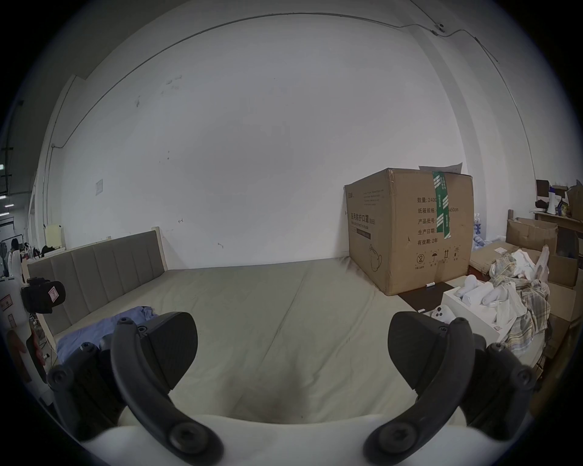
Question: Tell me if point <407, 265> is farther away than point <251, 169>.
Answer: No

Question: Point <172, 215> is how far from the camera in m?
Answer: 1.193m

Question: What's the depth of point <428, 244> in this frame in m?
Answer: 0.557m

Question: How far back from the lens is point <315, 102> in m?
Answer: 1.039m

